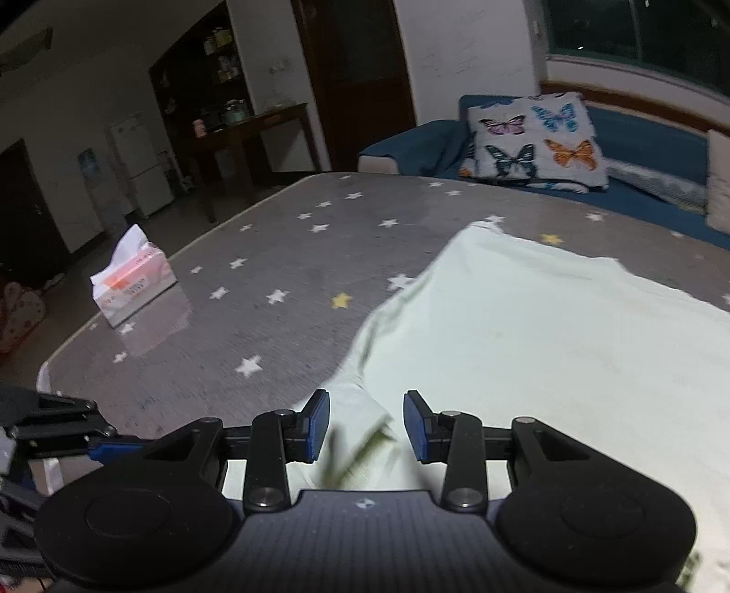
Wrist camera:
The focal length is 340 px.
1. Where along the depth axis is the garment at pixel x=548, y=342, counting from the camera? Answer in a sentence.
Seen from the camera, the garment at pixel x=548, y=342 lies at a depth of 237 millimetres.
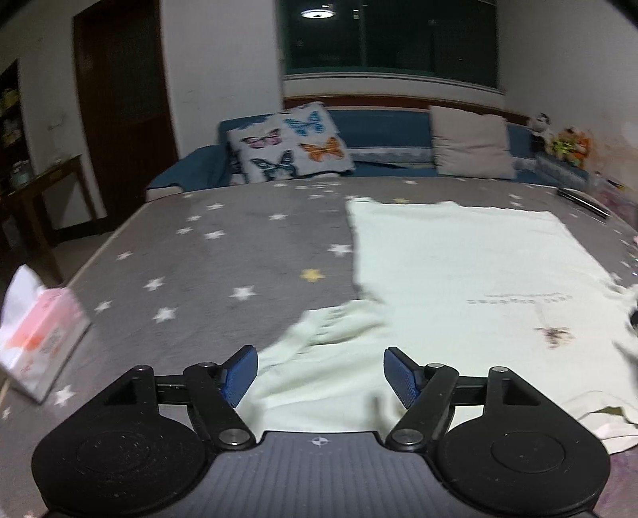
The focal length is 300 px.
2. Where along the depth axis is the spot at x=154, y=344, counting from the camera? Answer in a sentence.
Seen from the camera, the spot at x=154, y=344 lies at a depth of 251 millimetres.
